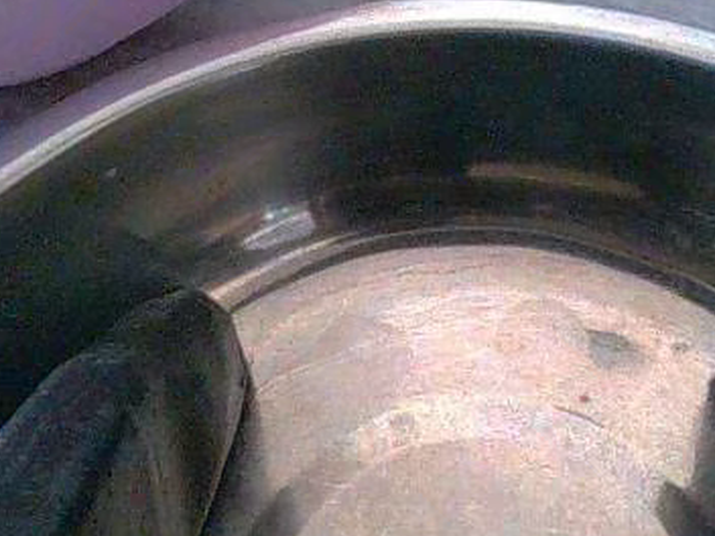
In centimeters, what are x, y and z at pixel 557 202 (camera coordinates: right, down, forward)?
(2.7, -0.9, 10.9)

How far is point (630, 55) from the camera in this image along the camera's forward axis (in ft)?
0.31

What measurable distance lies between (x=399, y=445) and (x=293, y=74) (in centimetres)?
4.6

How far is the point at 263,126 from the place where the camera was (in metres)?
0.10

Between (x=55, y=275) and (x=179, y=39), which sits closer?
(x=55, y=275)

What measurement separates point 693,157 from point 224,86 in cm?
5.8

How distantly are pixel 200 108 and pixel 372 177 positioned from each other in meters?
0.03

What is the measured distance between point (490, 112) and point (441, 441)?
4.2cm

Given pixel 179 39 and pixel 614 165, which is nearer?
pixel 614 165

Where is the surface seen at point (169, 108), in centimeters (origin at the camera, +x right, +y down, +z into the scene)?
(-2.1, -1.8, 9.4)

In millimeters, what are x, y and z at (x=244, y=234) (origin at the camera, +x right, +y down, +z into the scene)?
(-15, -4, 109)

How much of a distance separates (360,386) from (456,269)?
2.1 cm

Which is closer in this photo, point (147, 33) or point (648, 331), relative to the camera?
point (648, 331)

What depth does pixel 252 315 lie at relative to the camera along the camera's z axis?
0.11 metres

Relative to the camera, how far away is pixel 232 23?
13.4 cm

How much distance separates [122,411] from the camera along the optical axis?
0.07 meters

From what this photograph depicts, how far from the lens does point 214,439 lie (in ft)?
0.30

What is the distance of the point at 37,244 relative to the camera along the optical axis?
0.301 ft

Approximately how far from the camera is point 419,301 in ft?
0.36

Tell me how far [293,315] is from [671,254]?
2.02 inches

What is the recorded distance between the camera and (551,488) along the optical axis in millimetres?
95
